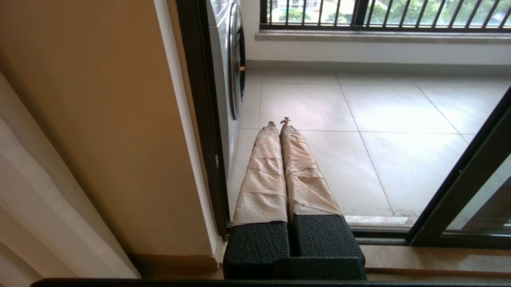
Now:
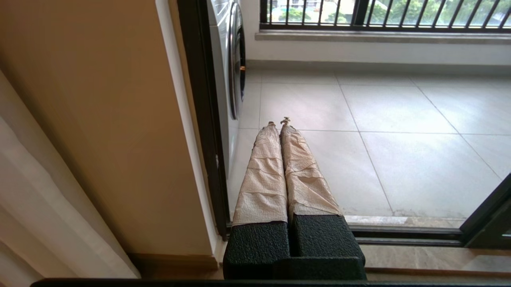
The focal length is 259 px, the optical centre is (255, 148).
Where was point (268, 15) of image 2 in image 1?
[268, 15]
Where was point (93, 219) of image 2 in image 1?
[93, 219]
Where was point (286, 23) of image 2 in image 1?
[286, 23]
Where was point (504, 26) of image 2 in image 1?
[504, 26]
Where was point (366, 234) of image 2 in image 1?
[366, 234]
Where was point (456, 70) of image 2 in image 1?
[456, 70]
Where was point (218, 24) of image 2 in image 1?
[218, 25]
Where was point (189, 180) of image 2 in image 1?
[188, 180]
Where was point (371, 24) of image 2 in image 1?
[371, 24]
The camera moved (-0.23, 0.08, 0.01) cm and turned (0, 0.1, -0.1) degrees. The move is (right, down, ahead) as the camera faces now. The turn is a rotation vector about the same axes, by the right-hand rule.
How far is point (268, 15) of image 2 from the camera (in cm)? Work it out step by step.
Match in image 1: (268, 15)
Lens distortion: small
Without the rotation = (268, 15) rotated by (0, -0.1, 0.1) degrees = (268, 15)
Shift in x = 268 - 268 = 0 px, too small to triangulate
Estimated depth ~ 202.9 cm
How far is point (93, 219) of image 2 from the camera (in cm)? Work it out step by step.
Match in image 1: (93, 219)
Lens distortion: small
Without the rotation = (93, 219) rotated by (0, -0.1, 0.1) degrees = (92, 219)
Shift in x = 92 - 93 = -1 px, too small to triangulate
Estimated depth ~ 65.1 cm
